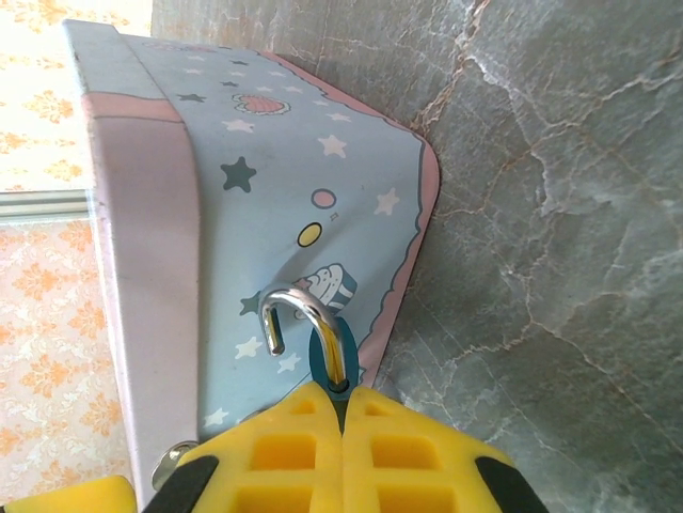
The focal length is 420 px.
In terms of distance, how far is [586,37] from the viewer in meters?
0.071

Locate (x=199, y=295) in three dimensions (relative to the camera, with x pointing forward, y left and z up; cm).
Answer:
(8.2, 2.9, -0.8)

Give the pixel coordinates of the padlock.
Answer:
(322, 356)

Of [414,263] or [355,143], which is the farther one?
[414,263]

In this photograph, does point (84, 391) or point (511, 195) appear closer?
point (511, 195)

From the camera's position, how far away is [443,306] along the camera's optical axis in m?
0.109

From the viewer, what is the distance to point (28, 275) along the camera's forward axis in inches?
24.27

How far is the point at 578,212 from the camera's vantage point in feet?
0.249

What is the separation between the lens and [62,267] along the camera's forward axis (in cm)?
64.1

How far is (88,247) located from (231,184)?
71.1 cm

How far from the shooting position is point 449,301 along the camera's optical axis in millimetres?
107

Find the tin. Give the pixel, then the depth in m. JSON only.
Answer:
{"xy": [300, 192], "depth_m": 0.085}

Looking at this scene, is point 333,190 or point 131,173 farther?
point 333,190

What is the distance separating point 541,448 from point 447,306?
0.037 metres

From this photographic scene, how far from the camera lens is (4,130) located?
0.508m

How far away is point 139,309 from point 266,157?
0.037m

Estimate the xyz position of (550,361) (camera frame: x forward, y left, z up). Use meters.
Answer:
(0.084, -0.042, -0.022)

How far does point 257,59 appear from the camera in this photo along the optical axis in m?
0.152

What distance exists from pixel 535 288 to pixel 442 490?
46 millimetres
